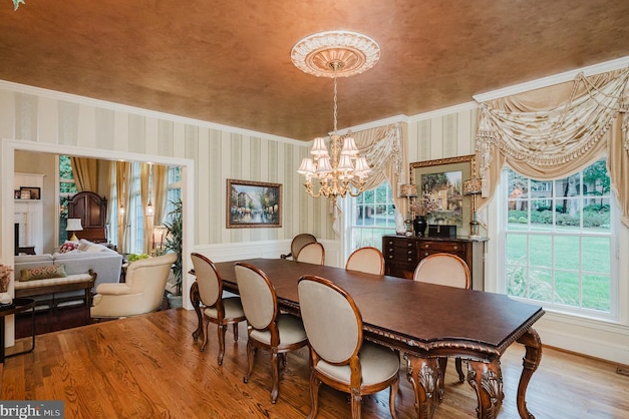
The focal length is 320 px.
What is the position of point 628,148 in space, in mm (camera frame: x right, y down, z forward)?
(2710, -524, 2705)

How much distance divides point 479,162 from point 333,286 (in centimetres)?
286

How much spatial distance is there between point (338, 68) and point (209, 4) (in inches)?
42.7

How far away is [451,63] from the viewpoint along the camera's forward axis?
2.81 metres

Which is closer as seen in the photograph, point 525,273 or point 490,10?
point 490,10

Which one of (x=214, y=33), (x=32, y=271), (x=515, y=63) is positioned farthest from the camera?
(x=32, y=271)

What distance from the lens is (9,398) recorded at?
2.27m

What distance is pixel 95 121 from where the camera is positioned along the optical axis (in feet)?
12.4

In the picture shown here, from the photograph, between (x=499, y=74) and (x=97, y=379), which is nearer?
(x=97, y=379)

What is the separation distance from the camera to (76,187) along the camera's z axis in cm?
918

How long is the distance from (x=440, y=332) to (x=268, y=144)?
14.8 feet

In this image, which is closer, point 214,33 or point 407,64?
point 214,33

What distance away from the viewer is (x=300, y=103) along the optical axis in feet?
12.7

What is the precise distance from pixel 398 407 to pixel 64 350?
125 inches

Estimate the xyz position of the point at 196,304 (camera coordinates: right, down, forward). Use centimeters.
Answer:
(-127, 102, 339)

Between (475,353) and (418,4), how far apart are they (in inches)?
81.4

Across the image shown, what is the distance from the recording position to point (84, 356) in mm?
2990

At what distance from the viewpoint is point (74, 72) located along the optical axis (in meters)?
3.04

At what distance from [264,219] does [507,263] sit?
11.8 feet

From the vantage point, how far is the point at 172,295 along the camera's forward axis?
5403 mm

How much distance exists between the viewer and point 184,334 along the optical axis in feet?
11.8

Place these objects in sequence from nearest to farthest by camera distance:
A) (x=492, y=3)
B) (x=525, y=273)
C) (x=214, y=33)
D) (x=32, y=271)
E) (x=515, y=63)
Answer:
(x=492, y=3)
(x=214, y=33)
(x=515, y=63)
(x=525, y=273)
(x=32, y=271)

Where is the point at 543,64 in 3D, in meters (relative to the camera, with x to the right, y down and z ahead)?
(2.07, -1.31, 2.84)
